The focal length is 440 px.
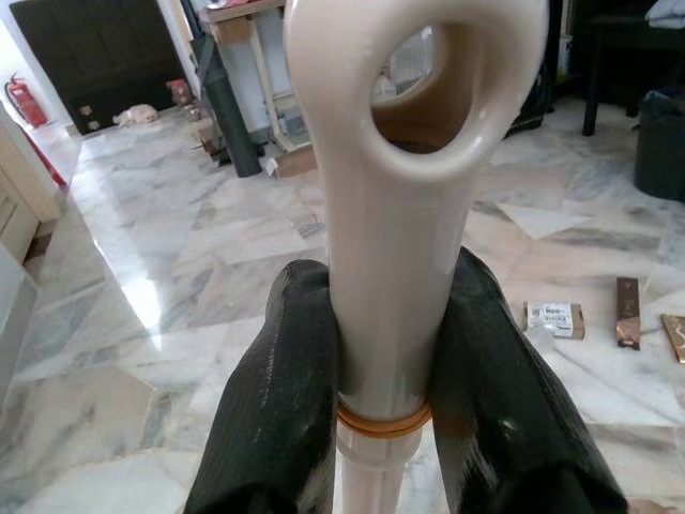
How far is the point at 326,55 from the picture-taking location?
0.239 ft

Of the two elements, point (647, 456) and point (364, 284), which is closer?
point (364, 284)

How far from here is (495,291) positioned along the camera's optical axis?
0.280 ft

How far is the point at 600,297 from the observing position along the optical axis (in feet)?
3.62

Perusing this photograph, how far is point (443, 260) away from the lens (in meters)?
0.07

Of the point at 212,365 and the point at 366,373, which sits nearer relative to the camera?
the point at 366,373

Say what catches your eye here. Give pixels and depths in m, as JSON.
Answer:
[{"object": "cream plastic broom handle", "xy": [401, 214], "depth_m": 0.061}]

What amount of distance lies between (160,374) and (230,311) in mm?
268

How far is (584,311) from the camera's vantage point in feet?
3.54

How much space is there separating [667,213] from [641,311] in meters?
0.46

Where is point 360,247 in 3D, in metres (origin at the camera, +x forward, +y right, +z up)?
(0.065, 0.002, 0.001)

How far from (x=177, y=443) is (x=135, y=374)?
30.4cm

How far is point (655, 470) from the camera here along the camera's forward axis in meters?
0.77

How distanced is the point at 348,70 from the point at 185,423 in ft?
3.58

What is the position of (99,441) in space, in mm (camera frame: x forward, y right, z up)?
(1017, -575, -434)

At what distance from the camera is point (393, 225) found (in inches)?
2.42

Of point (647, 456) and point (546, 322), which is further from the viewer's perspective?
point (546, 322)

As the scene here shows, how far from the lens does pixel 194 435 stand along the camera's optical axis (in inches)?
38.62
